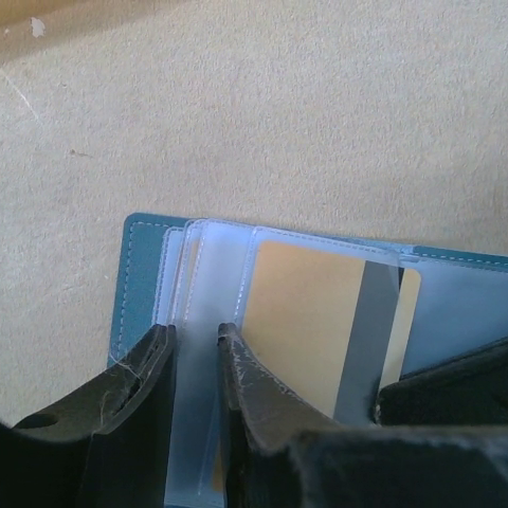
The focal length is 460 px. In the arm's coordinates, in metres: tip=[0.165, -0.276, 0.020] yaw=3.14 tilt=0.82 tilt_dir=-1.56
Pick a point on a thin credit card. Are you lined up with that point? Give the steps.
Thin credit card: at (329, 311)
Where the gripper would land if lowered vertically: (197, 331)
Offset right in the picture: about 0.045 m
Offset up in the picture: about 0.007 m
Picture right, in the arm's axes = (cos(yaw), sin(yaw)) = (cos(3.14), sin(3.14)) = (-1.000, 0.002)
Picture up, in the arm's axes = (-sin(yaw), cos(yaw)) = (-0.002, -1.000)
Move = offset right * picture right + offset up * picture up = 0.045 * (-1.000, 0.002) + 0.007 * (-0.002, -1.000) = (-0.045, -0.007) m
New position = tip + move = (0.165, -0.276) + (-0.045, -0.007) = (0.120, -0.283) m
Length of the move = sqrt((-0.045)^2 + (-0.007)^2) = 0.046 m
Lined up (within 0.02 m)? 0.046 >= 0.02, so no
